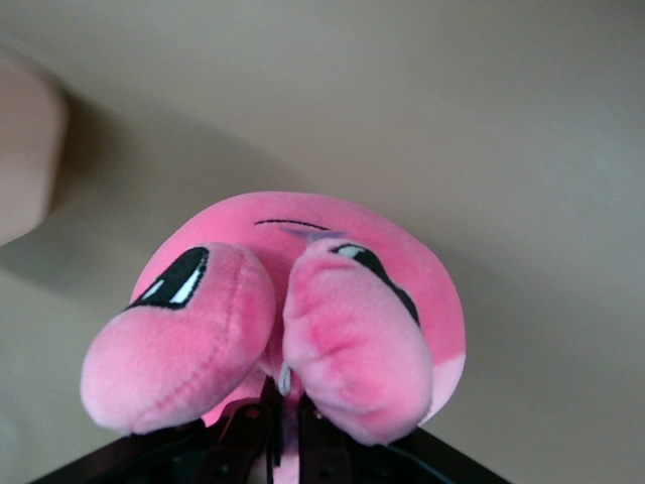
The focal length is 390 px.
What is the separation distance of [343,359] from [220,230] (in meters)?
0.084

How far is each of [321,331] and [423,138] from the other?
324 mm

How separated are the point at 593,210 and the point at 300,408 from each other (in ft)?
1.296

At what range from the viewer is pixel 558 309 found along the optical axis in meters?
0.427

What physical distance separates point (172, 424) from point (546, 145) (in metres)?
0.400

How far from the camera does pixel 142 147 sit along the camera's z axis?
1.359ft

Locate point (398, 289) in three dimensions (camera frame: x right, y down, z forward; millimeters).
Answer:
(21, 13, 112)

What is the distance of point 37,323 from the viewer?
505 mm

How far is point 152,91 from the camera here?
1.292 feet

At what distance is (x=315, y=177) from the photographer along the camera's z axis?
1.335 feet

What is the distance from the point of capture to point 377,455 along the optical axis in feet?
0.343

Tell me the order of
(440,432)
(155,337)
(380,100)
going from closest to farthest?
(155,337), (380,100), (440,432)

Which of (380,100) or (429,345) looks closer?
(429,345)

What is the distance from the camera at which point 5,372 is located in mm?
538

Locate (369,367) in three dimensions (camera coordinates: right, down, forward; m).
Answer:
(0.011, 0.030, 0.094)

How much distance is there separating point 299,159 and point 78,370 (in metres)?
0.421

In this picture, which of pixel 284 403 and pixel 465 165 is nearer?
pixel 284 403

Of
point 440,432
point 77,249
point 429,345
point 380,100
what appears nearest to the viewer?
point 429,345

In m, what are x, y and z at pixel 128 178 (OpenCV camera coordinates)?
(-0.217, -0.071, 0.427)

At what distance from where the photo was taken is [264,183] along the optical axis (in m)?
0.414

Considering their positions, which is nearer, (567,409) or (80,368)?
(567,409)

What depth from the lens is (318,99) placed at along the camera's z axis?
38.1 centimetres

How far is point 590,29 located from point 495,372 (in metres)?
0.363
